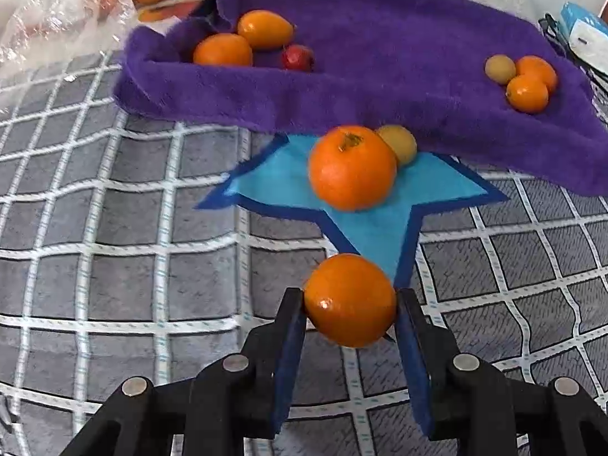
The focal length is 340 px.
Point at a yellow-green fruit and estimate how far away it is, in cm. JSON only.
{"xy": [398, 144], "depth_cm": 18.0}
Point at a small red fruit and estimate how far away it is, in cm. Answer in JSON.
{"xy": [298, 58], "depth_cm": 20.8}
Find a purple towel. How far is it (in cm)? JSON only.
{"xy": [383, 48], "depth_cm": 25.9}
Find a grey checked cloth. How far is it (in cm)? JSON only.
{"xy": [78, 270], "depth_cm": 12.6}
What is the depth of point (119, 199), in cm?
15.2
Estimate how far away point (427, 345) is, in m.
0.081
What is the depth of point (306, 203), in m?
0.172
